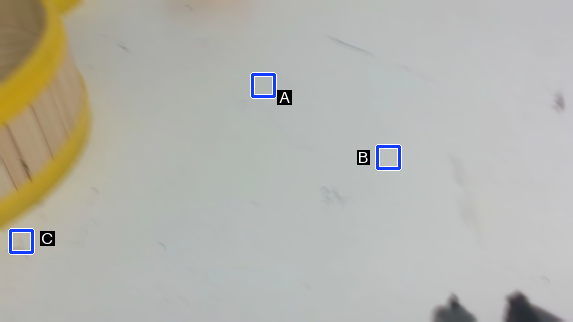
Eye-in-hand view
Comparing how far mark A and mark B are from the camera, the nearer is mark B.
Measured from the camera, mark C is 12 in away.
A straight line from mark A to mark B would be 4 in long.
